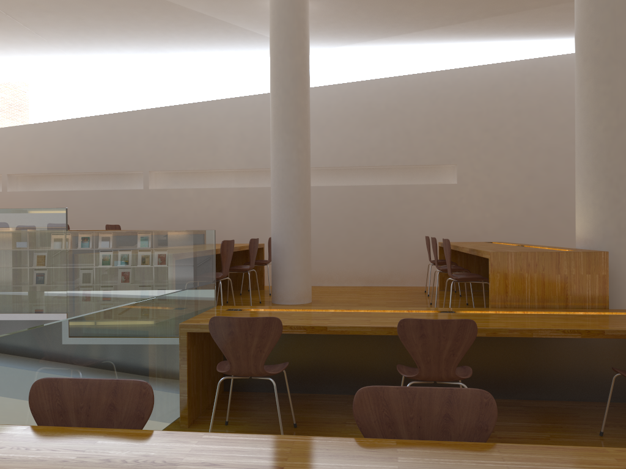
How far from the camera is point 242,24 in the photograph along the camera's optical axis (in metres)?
6.62

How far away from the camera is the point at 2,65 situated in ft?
26.1

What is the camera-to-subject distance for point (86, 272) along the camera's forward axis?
3.93 m

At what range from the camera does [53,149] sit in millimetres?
7947

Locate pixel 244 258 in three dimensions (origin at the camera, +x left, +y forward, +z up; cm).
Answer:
(90, 708, -31)

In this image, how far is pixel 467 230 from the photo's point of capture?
725 centimetres

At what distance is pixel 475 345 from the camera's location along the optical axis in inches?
143

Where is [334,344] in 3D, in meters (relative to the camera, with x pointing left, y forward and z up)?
(-0.15, 3.75, -0.76)

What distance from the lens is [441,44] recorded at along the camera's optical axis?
23.7 ft

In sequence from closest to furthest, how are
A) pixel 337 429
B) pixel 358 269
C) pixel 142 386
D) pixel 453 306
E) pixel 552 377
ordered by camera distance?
pixel 142 386 < pixel 337 429 < pixel 552 377 < pixel 453 306 < pixel 358 269

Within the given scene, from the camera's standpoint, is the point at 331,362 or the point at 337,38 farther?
the point at 337,38

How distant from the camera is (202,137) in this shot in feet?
25.2

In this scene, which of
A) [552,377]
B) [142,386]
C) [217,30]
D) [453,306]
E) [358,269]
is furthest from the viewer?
[358,269]

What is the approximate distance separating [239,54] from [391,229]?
322 cm

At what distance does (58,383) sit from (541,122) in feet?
22.8

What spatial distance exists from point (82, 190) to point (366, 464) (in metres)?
7.61

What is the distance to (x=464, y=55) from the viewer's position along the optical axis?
735 centimetres

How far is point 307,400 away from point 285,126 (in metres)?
3.00

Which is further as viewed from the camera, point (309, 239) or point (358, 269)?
point (358, 269)

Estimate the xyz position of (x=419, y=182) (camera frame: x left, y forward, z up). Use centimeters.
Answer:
(-148, 753, 72)

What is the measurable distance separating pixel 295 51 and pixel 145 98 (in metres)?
3.22

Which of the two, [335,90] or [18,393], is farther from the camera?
[335,90]

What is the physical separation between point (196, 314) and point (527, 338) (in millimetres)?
2194
